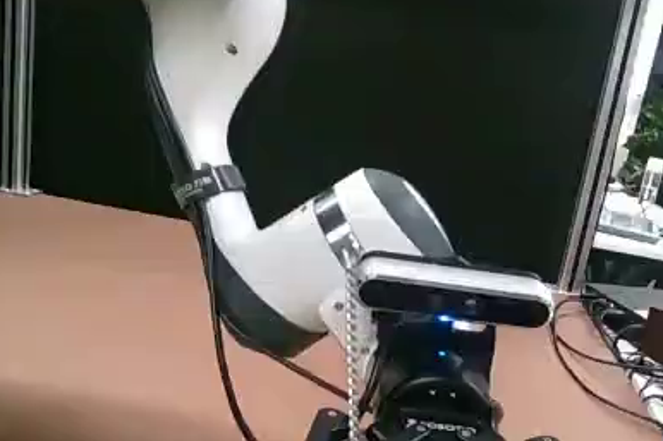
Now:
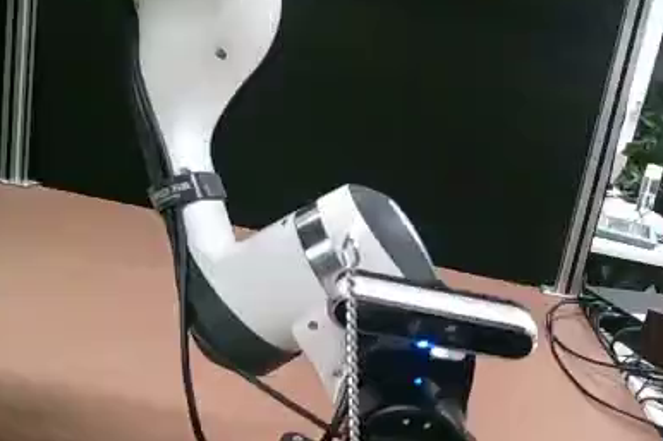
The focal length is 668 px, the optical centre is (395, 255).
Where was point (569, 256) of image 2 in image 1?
[571, 253]
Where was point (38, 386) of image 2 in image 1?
[43, 398]
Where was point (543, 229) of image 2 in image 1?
[545, 227]
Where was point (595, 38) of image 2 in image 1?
[593, 35]
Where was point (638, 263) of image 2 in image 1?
[640, 258]
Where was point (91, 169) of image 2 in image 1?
[93, 176]
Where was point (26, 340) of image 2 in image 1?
[31, 351]
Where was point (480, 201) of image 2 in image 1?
[480, 201]
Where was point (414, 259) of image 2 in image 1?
moved
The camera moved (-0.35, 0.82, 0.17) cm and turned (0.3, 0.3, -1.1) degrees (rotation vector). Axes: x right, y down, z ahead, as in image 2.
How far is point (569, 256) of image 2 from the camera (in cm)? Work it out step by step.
Same point in image 1: (571, 253)
Lens distortion: small
Without the rotation = (571, 253) rotated by (-0.3, -0.3, 1.1) degrees = (567, 260)
Disparity in y = 260 − 256 = 4 px, too small to triangulate
Depth by eye ≈ 137.3 cm
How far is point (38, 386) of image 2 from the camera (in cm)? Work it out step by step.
Same point in image 1: (43, 398)
Lens distortion: small
Without the rotation = (43, 398) rotated by (-0.3, -0.3, 1.1) degrees = (35, 395)
Disparity in y = 395 − 386 = 9 px, too small to triangulate
Depth by eye ≈ 65.2 cm
